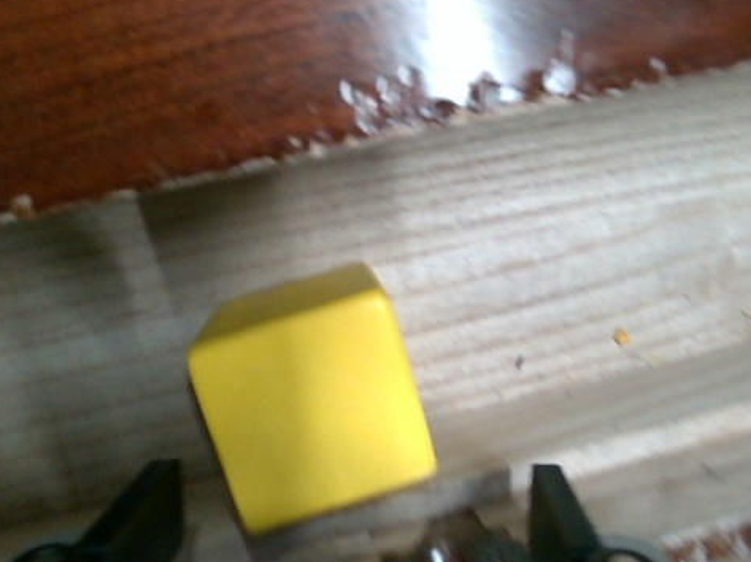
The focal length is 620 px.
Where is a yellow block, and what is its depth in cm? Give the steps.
Location: (300, 373)
Edge pixels: (208, 428), (410, 365)
Span in pixels = √((410 - 208)² + (428 - 365)²) = 212 px
True span ≈ 4.6 cm
Depth = focal length · true span / span in pixels = 620 · 4.6 / 212 = 13.5 cm
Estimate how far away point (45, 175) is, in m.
0.093
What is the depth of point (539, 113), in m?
0.196
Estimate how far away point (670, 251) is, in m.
0.209
